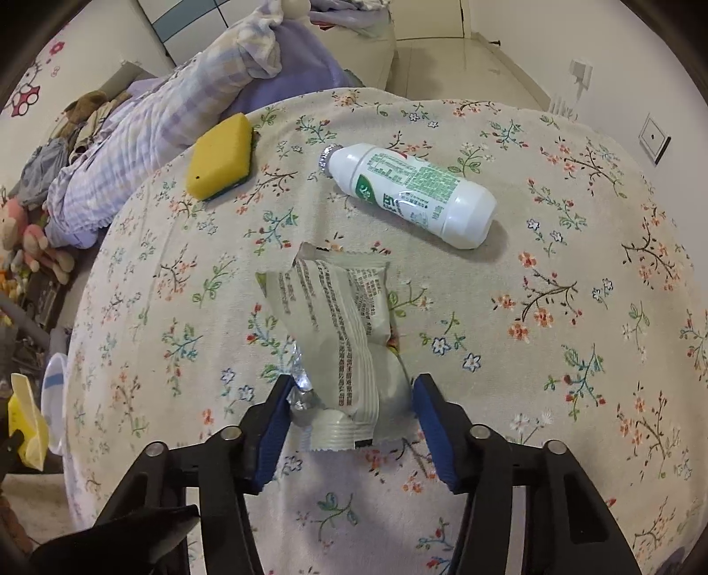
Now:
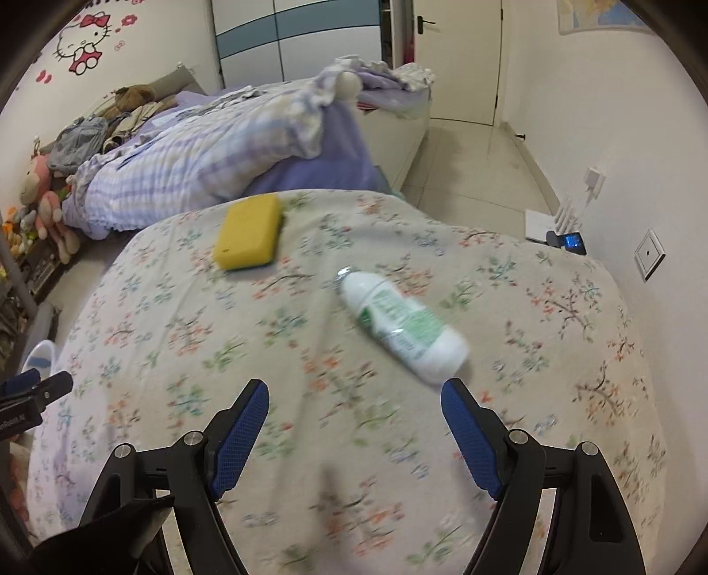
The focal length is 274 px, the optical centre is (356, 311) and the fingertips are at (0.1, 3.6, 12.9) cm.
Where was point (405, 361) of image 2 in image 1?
[422, 225]
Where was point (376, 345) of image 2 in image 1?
[383, 219]
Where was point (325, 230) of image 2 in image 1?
[302, 130]
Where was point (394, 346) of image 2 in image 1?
[406, 211]
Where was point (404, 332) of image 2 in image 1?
[413, 191]
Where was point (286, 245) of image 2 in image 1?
[263, 155]
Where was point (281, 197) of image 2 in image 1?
[249, 117]
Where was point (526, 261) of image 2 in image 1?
[531, 123]
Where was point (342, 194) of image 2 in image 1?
[313, 96]
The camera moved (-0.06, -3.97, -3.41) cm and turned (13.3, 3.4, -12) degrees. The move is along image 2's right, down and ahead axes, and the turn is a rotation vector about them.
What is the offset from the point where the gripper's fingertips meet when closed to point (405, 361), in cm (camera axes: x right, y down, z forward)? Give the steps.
In image 1: (422, 225)
Lens distortion: small
With the camera's turn undone = (422, 225) rotated by (-13.3, -3.4, 12) degrees = (412, 304)
Parallax in y = 304 - 361 = -57 px
Pixels from centre = 304 - 311 = -7 px
Depth = (focal length * move down - pixels from centre * move ahead) / parallax = (274 * (-3.97) - (-7) * (-3.41)) / (-57) = (-1087.78 - 23.87) / (-57) = -1111.65 / (-57) = 19.5 cm
Right of the camera = (x - centre x) * depth / focal length = (405 - 356) * 19.5 / 274 = 3.5 cm
Down from the camera = (y - centre y) * depth / focal length = (361 - 311) * 19.5 / 274 = 3.6 cm
Offset = (right, down, depth) - fingertips = (3.5, 3.6, 19.5) - (0.1, 3.6, 12.9) = (3.4, 0.0, 6.6) cm
Between the fingers? no
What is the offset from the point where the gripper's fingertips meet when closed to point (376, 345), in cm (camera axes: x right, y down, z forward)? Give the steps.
In image 1: (383, 219)
Lens distortion: small
With the camera's turn undone = (383, 219) rotated by (-13.3, -3.4, 12) degrees = (377, 291)
Parallax in y = 291 - 345 = -54 px
Pixels from centre = 291 - 311 = -20 px
Depth = (focal length * move down - pixels from centre * move ahead) / parallax = (274 * (-3.97) - (-20) * (-3.41)) / (-54) = (-1087.78 - 68.2) / (-54) = -1155.98 / (-54) = 21.4 cm
Right of the camera = (x - centre x) * depth / focal length = (376 - 356) * 21.4 / 274 = 1.6 cm
Down from the camera = (y - centre y) * depth / focal length = (345 - 311) * 21.4 / 274 = 2.7 cm
Offset = (right, down, depth) - fingertips = (1.6, 2.7, 21.4) - (0.1, 3.6, 12.9) = (1.5, -0.9, 8.5) cm
Between the fingers? no
